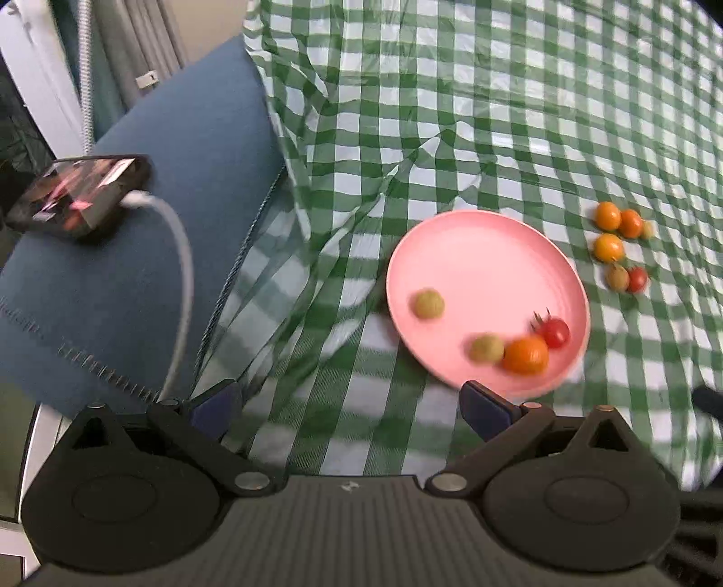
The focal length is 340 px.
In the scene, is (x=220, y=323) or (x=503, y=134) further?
(x=503, y=134)

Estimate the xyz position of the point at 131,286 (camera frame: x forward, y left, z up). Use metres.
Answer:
(0.177, 0.138, 0.009)

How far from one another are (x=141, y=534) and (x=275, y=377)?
0.221m

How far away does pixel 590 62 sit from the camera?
1.154ft

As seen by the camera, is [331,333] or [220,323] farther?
[331,333]

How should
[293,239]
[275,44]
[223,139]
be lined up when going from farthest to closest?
[275,44], [293,239], [223,139]

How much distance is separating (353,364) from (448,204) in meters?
0.219

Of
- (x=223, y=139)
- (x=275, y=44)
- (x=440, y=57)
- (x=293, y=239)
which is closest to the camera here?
(x=223, y=139)

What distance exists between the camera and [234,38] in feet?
1.199

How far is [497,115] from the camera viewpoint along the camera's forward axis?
0.435m

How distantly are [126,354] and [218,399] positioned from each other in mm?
104

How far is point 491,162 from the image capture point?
0.401 metres

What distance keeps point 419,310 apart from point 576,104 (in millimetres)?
477

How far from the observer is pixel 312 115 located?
1.293ft

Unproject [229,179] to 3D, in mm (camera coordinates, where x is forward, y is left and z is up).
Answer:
(262, 106, 105)

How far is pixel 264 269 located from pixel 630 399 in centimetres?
37.0

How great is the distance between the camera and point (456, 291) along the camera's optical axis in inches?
11.85

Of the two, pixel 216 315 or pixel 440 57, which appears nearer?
pixel 216 315

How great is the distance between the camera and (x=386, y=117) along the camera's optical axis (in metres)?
0.429

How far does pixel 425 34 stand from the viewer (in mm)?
392

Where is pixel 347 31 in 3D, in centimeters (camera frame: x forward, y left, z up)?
(38.8, 0.8, 40.9)

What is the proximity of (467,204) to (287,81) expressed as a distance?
10.24 inches

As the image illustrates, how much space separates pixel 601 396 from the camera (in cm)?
23.5
